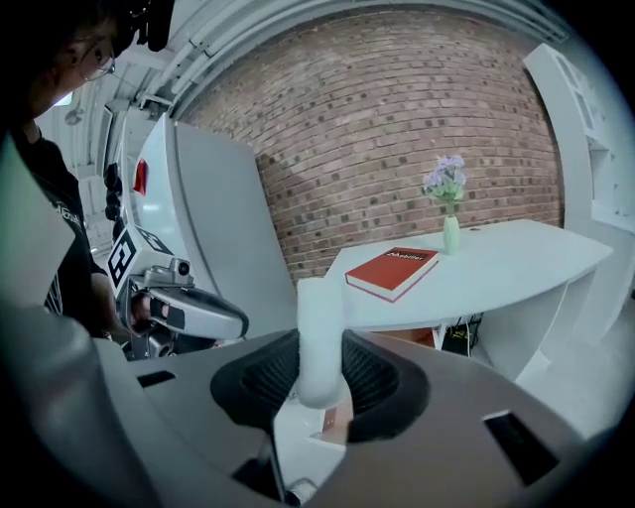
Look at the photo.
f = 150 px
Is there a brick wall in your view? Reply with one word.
Yes
In this picture, how far from the camera is the surface at (276, 190) in inches?
37.3
How far away does the surface at (291, 235) sit from the point where this was shot in inches?
40.4
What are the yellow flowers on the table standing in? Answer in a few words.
The flowers are purple, in a vase.
From the camera, how far is the cylinder seen at (320, 318) in inches?
3.7
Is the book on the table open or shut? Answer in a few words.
It's shut.
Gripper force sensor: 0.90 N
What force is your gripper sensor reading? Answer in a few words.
0.90 N
